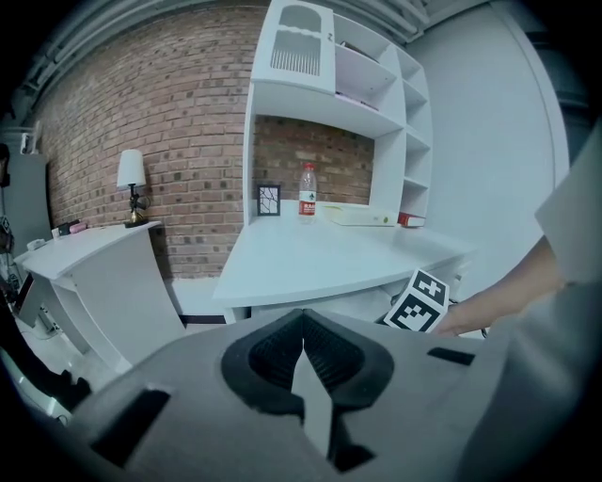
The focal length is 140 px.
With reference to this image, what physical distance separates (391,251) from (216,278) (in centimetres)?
93.1

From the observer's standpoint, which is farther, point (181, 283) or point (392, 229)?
point (181, 283)

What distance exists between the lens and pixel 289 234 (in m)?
0.400

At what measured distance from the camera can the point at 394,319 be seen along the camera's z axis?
0.158m

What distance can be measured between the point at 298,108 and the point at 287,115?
0.282 ft

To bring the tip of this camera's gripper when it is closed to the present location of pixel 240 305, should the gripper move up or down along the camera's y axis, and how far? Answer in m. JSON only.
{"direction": "down", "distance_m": 0.024}

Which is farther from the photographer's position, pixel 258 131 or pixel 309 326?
pixel 258 131

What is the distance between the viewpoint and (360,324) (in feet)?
0.247

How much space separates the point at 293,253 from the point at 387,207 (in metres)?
0.673

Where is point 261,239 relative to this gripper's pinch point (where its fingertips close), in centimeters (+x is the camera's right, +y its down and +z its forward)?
(-10.7, -5.5, 23.8)

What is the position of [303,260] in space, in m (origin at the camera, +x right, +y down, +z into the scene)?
(0.005, 0.037, 0.254)

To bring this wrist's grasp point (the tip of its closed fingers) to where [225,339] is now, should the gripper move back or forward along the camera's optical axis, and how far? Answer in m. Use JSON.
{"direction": "back", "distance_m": 0.052}

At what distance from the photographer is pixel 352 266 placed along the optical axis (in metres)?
0.235

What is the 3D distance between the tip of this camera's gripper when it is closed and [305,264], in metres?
0.130

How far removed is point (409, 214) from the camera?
721 millimetres

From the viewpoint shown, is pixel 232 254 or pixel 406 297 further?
pixel 232 254

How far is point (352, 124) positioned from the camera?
592 millimetres

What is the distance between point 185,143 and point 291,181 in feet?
2.017

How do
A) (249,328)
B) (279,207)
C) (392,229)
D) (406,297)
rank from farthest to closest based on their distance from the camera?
(279,207) → (392,229) → (406,297) → (249,328)

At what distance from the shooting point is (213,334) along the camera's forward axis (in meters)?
0.061

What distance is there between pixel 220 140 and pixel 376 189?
0.909m

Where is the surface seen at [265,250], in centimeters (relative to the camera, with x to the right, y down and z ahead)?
(-7.1, 2.2, 28.4)

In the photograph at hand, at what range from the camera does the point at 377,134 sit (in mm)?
637

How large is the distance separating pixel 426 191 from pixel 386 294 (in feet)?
2.414

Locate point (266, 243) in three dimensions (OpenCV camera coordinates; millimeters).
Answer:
(-80, 8, 326)

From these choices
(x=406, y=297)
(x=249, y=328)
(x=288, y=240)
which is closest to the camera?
(x=249, y=328)

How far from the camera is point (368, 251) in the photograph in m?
0.306
